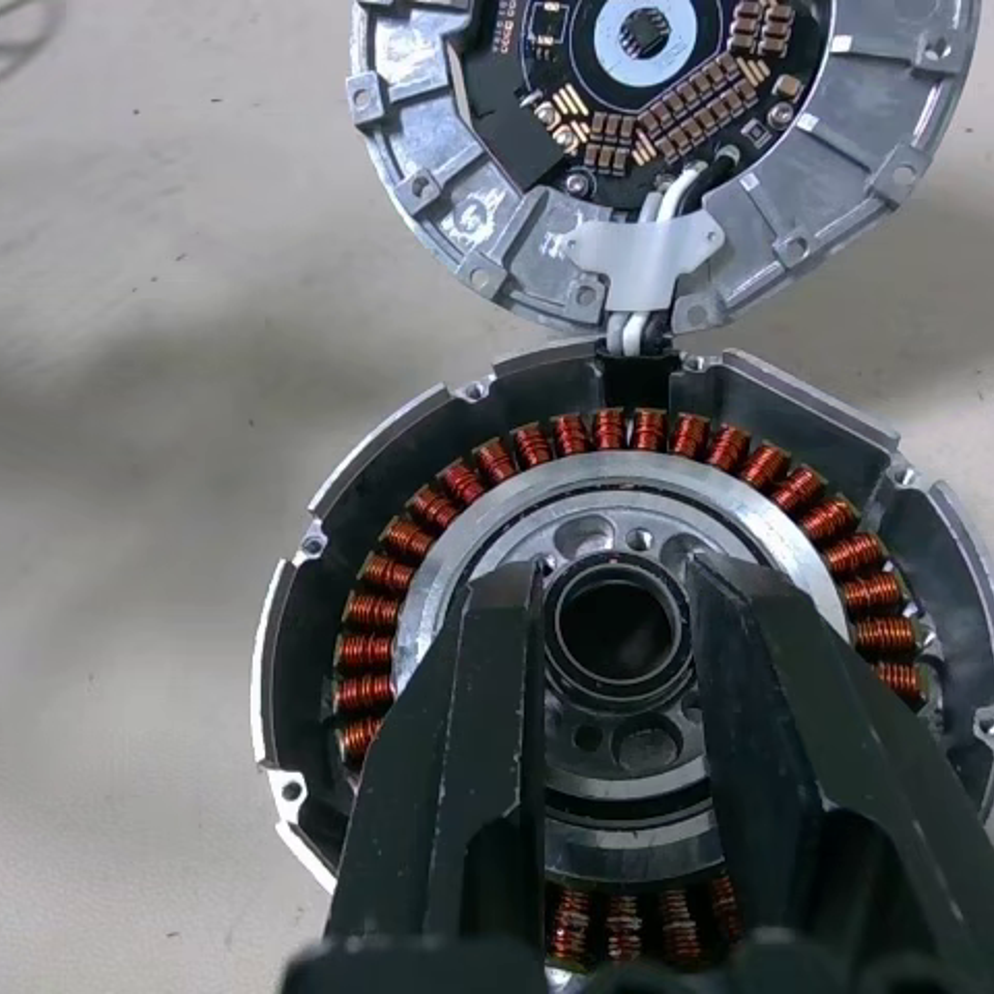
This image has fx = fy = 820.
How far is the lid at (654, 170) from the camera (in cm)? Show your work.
True span ≈ 8.0 cm
Edges: (377, 170), (924, 170)
Span in the image = 924 - 377 = 547 px
Depth = focal length · true span / span in the image = 820 · 8.0 / 547 = 12.0 cm
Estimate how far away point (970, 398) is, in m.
0.143
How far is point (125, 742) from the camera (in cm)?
13.3
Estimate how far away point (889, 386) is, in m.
0.147
